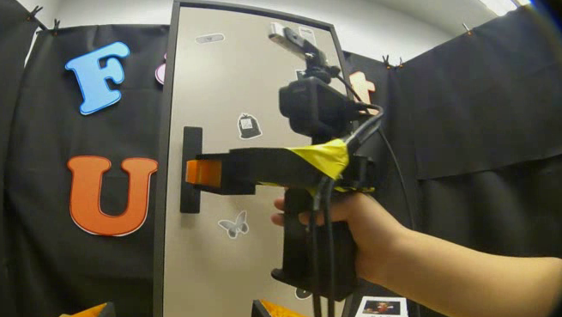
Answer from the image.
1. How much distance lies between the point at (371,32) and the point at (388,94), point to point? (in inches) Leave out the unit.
25.6
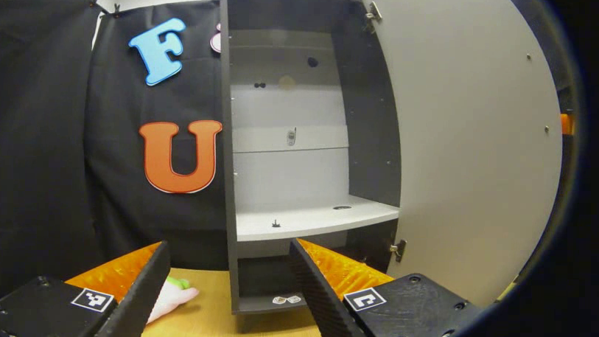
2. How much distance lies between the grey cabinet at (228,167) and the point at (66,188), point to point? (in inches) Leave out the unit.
28.3
